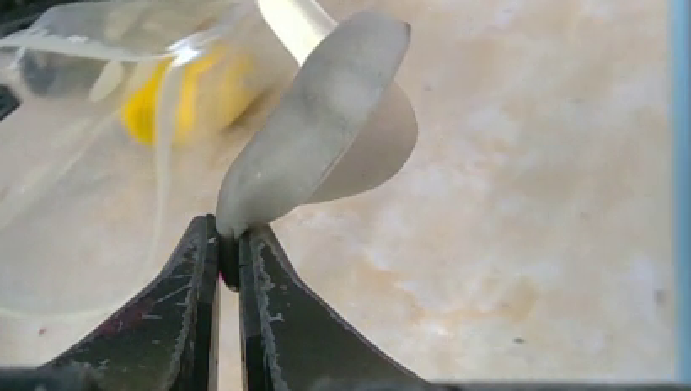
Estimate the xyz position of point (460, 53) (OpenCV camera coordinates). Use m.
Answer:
(0.060, -0.076, 0.392)

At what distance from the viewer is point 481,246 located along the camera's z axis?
1.169ft

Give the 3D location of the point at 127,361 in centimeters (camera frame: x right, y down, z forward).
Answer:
(-2.3, 1.8, 7.7)

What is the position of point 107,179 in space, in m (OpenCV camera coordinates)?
(-0.190, -0.012, 0.562)

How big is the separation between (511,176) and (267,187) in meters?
0.25

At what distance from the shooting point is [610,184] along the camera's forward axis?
0.33 meters

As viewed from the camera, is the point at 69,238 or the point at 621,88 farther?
the point at 69,238

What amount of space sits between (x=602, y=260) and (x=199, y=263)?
247 millimetres

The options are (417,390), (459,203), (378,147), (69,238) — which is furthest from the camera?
(69,238)

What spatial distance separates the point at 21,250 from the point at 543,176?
0.46 metres

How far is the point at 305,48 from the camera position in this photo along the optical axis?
18.1 cm

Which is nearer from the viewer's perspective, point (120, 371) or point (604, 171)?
point (120, 371)

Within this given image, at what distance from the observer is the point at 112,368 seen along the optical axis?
7.5 cm

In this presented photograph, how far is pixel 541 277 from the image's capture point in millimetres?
335

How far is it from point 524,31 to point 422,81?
6.0 cm

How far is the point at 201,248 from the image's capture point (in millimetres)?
119

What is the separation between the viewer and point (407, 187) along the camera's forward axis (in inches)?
15.36

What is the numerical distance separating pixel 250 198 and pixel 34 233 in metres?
0.55

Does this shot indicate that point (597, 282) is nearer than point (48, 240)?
Yes

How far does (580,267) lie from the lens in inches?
12.86

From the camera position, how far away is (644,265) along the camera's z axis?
31.2cm

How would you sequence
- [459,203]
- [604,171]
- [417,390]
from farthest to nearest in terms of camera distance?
[459,203], [604,171], [417,390]

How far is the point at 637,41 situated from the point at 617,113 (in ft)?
0.11
